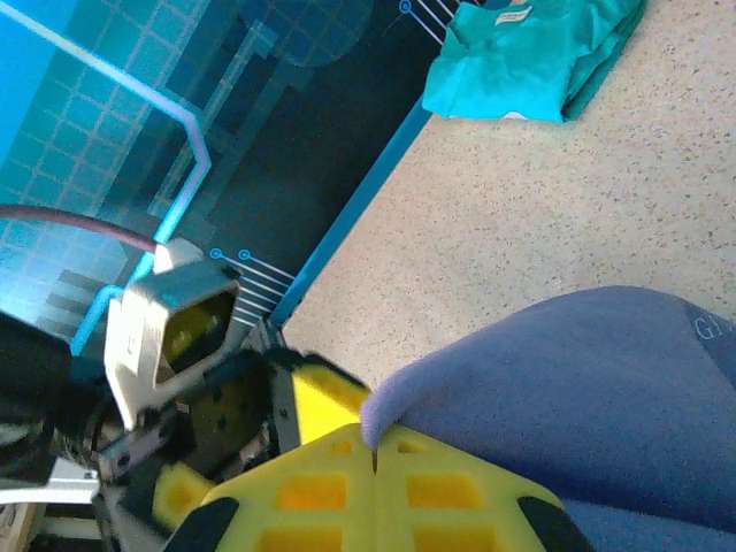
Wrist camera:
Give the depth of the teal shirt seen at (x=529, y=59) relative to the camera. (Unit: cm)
43.6 cm.

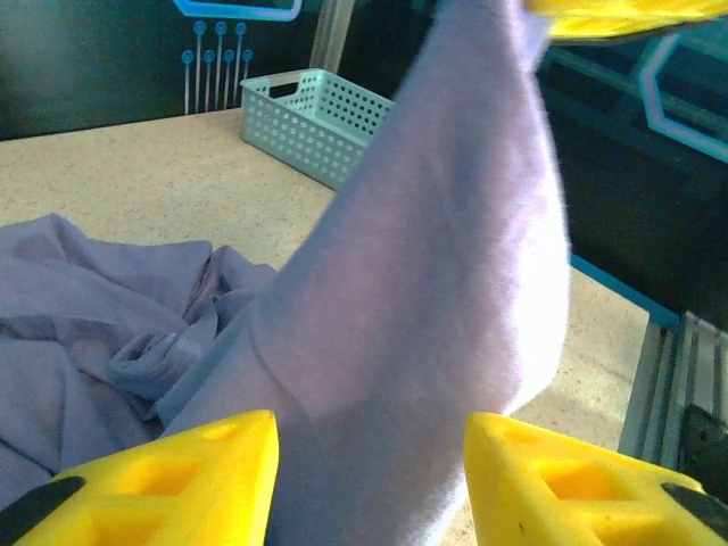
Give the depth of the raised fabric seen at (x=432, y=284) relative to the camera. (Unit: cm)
9.7 cm.

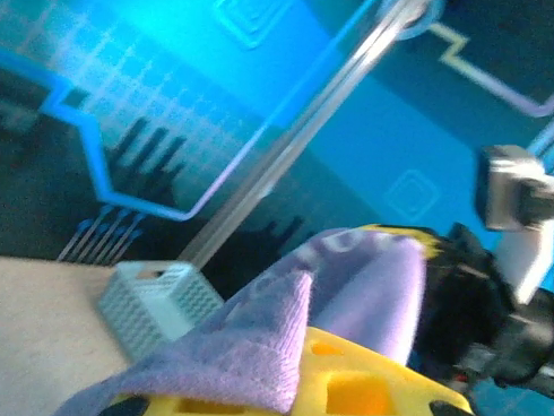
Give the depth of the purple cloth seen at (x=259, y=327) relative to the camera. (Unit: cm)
7.1 cm.

